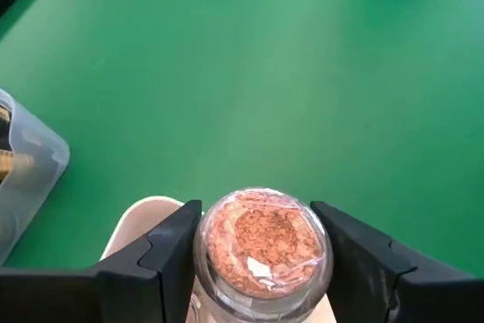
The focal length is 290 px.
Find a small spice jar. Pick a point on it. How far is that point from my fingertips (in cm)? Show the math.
Where the fingertips would meet: pixel (249, 215), depth ≈ 11.0 cm
Small spice jar: pixel (264, 256), depth ≈ 7.3 cm
Forward = object depth − fingertip depth = 7.3 − 11.0 = -3.7 cm
Right of the fingertips ≈ 0.1 cm
Down from the fingertips ≈ 0.4 cm
Straight-line distance = √(forward² + right² + down²) = √((-3.7)² + 0.1² + 0.4²) = 3.7 cm
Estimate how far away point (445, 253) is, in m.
0.22
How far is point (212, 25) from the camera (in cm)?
30.3
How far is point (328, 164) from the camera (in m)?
0.25
